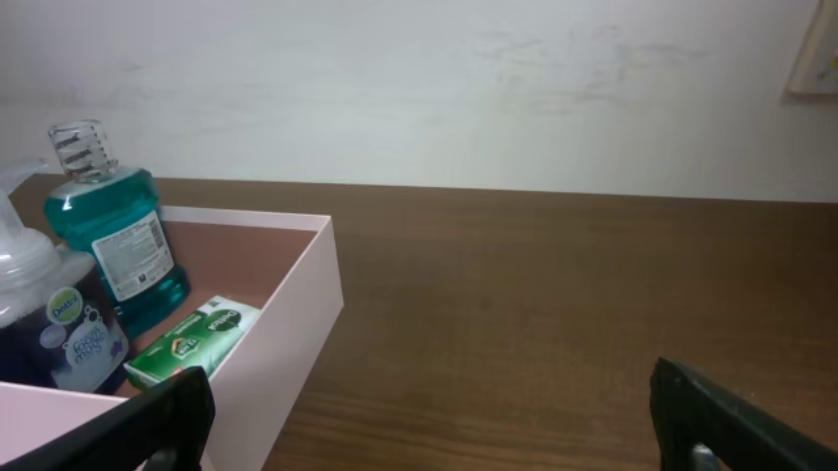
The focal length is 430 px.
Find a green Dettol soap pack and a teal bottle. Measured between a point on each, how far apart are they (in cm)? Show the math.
Green Dettol soap pack: at (199, 342), depth: about 31.1 cm
Teal bottle: at (100, 208), depth: about 31.2 cm
Gap in the image plane: about 12.4 cm
Depth gap = 31.2 - 31.1 = 0.1 cm
Straight-line distance = sqrt(gap in the image plane^2 + depth gap^2) = sqrt(12.4^2 + 0.1^2) = 12.4 cm
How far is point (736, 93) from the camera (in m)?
0.502
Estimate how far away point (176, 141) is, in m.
0.657
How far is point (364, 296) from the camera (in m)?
0.405
